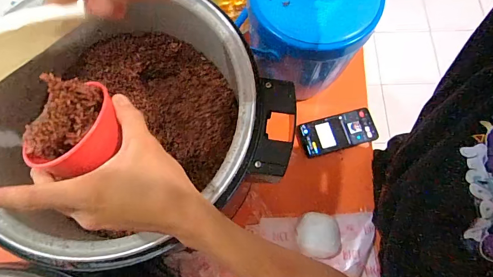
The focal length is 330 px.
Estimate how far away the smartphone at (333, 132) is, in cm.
71.2
